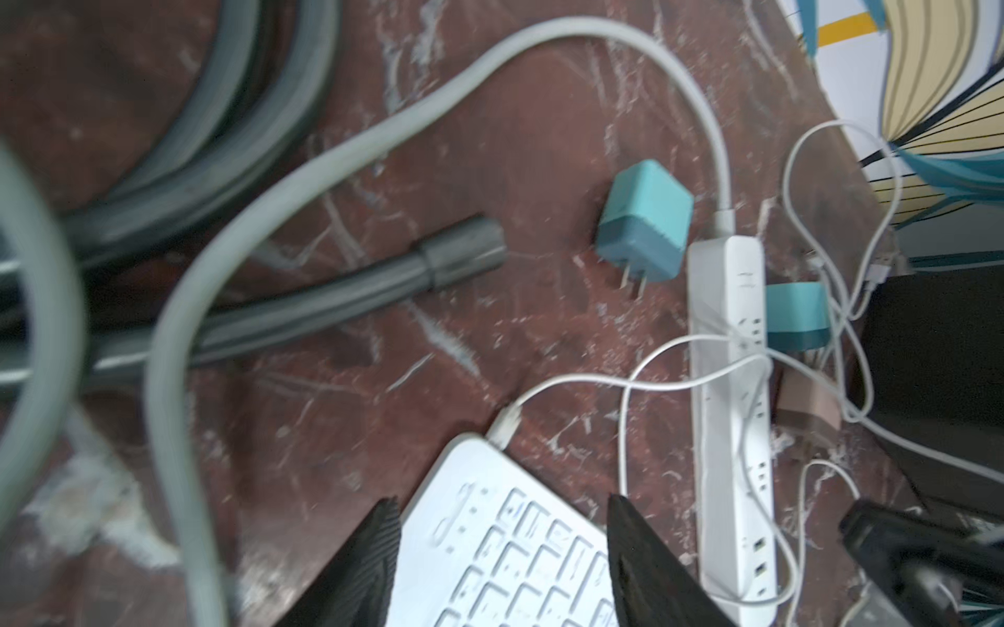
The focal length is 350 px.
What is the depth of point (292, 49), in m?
0.105
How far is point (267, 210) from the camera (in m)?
0.085
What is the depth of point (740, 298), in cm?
20.7
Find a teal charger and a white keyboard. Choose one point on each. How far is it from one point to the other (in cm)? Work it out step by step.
Teal charger: pixel (643, 229), depth ≈ 16.8 cm
White keyboard: pixel (503, 556), depth ≈ 15.5 cm
Gap in the image plane ≈ 15.3 cm
Depth gap = 16.8 - 15.5 = 1.3 cm
Total distance = sqrt(gap in the image plane^2 + depth gap^2) = sqrt(15.3^2 + 1.3^2) = 15.4 cm
